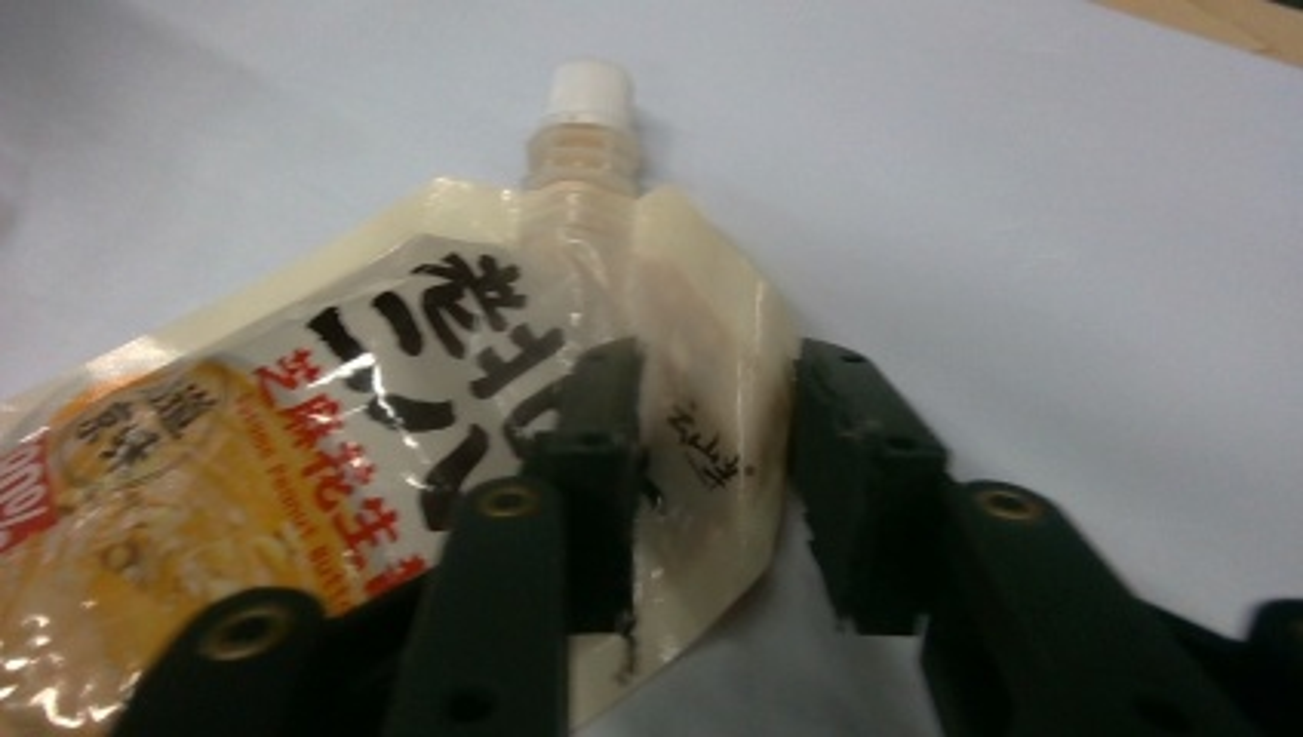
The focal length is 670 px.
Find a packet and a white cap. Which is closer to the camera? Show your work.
Packet: at (256, 452), depth ≈ 9.7 cm
White cap: at (591, 84), depth ≈ 12.6 cm
Comparison: 9.7 < 12.6
Closer: packet
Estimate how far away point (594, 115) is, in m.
0.123
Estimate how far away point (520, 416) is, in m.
0.104
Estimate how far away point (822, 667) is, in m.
0.097
